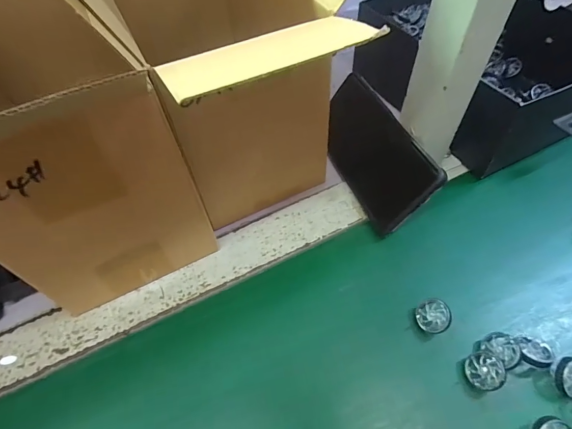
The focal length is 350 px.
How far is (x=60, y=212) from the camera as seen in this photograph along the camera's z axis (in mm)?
214

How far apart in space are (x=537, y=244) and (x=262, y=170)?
0.273 meters

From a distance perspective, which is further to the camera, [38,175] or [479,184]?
[479,184]

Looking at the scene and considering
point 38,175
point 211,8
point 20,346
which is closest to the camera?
point 38,175

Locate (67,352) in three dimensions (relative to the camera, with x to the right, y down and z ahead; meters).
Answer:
(-0.167, 0.105, 0.276)

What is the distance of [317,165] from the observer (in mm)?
326

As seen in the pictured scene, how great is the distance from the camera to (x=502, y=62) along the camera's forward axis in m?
0.434

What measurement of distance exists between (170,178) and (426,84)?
0.683ft

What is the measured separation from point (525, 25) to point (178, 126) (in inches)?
17.52

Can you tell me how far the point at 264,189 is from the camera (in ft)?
1.025

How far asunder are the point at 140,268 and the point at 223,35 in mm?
300

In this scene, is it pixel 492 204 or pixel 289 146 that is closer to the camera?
pixel 289 146

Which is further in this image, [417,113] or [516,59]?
[516,59]

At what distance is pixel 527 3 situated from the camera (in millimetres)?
412

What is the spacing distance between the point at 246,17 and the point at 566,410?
481 mm

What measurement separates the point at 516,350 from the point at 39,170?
0.323 meters

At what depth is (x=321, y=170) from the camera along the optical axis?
33.8 cm

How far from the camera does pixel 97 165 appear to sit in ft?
0.664

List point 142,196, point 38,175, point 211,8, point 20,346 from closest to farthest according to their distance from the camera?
point 38,175 → point 142,196 → point 20,346 → point 211,8

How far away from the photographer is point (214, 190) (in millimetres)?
289

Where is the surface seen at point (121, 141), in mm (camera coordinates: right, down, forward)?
(-90, -40, 198)

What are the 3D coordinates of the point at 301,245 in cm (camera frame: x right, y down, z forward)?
(1.4, 2.8, 32.2)

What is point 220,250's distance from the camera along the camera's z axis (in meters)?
0.324
